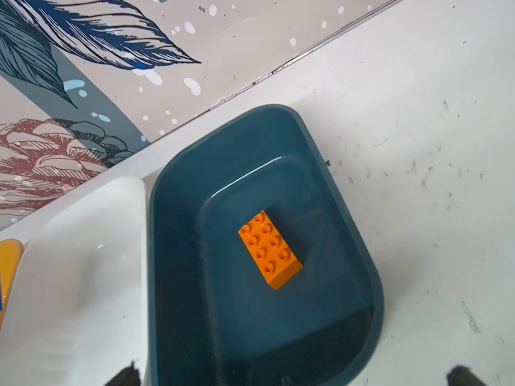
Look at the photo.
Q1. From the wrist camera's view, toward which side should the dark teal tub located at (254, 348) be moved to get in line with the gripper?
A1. Right.

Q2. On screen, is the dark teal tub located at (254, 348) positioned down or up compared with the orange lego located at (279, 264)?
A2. Down.

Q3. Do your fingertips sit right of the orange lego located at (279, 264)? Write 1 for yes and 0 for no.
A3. 1

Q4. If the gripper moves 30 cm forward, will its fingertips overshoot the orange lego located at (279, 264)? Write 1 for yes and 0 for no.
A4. 1

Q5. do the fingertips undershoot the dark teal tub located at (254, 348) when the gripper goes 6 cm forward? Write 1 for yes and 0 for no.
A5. 1

